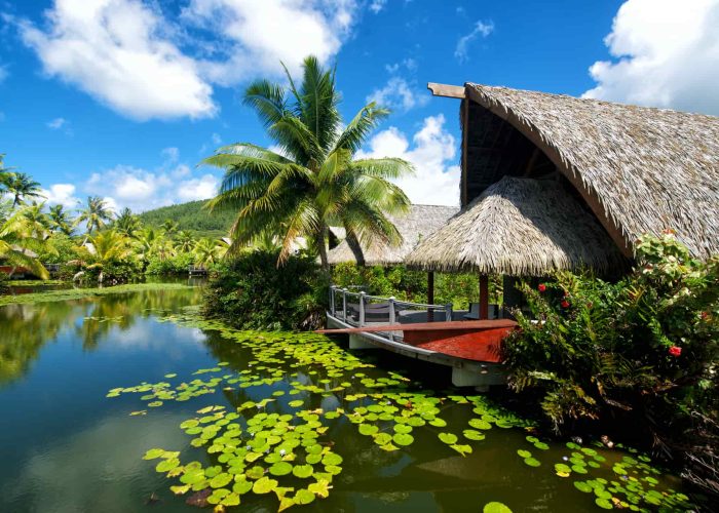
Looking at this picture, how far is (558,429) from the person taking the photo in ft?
14.1

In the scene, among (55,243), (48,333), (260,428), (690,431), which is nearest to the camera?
(690,431)

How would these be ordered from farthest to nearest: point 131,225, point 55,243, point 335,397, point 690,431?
point 131,225 > point 55,243 > point 335,397 > point 690,431

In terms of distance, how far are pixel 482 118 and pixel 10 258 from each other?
75.5 ft

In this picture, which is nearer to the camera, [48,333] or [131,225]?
[48,333]

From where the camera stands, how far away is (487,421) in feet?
16.4

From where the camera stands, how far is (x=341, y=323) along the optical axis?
882 cm

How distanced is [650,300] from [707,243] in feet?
7.08

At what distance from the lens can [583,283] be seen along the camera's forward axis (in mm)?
4785

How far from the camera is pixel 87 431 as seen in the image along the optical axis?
16.0 ft

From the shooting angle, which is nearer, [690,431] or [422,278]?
[690,431]

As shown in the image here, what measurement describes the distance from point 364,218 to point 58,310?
13.6 m

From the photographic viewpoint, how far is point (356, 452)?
14.0 feet

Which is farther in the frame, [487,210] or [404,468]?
[487,210]

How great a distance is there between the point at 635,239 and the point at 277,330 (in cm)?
915

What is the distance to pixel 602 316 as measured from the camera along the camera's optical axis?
14.5 ft

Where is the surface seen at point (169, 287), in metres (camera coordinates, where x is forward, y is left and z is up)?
(24.81, 13.25, -2.19)

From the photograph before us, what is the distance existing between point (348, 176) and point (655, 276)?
26.5ft

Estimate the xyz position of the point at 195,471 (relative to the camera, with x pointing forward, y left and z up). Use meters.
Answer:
(3.76, 1.74, -2.28)

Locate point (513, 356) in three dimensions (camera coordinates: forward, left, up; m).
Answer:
(5.17, -2.24, -1.46)

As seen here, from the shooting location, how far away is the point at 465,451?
4246 millimetres

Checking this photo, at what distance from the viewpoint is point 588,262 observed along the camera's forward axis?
19.2 ft

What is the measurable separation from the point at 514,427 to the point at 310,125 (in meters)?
9.62
